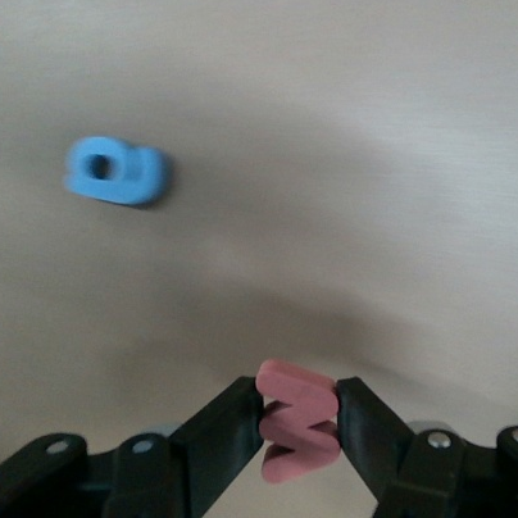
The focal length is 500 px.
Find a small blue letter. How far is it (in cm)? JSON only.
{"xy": [109, 171], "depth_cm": 19.1}
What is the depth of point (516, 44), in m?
0.183
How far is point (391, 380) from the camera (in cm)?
19.7
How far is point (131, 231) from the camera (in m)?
0.195
